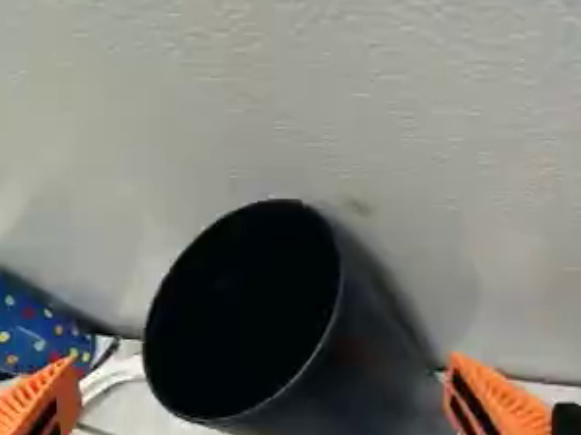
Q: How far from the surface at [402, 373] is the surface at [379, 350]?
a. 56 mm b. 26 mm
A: b
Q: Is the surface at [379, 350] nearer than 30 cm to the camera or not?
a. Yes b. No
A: a
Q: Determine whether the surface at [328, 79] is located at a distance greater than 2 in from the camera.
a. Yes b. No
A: a
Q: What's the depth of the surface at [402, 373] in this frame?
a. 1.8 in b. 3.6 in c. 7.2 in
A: c
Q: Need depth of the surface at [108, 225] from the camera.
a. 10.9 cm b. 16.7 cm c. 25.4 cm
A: c
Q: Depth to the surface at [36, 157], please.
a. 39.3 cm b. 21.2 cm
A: b
